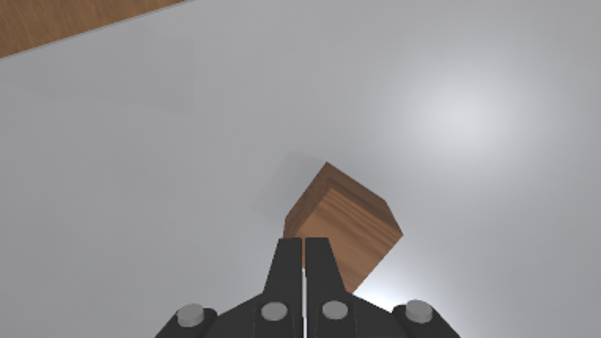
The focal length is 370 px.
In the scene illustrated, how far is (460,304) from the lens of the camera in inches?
11.96

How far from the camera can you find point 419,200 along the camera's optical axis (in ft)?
0.91

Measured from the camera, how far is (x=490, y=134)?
0.26 meters

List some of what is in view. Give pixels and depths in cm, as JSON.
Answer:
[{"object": "cube", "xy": [345, 224], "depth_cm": 22.3}]

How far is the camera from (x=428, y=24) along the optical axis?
0.783ft

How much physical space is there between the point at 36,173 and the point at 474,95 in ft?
1.06

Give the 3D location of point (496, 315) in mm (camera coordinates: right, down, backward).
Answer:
(165, 123, -306)

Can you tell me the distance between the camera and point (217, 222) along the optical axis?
285mm

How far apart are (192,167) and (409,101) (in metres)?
0.16

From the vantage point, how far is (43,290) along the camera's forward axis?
307 millimetres

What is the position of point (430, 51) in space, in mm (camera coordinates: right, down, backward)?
(87, -78, -244)

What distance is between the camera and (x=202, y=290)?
0.998 feet

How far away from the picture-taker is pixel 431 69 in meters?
0.25
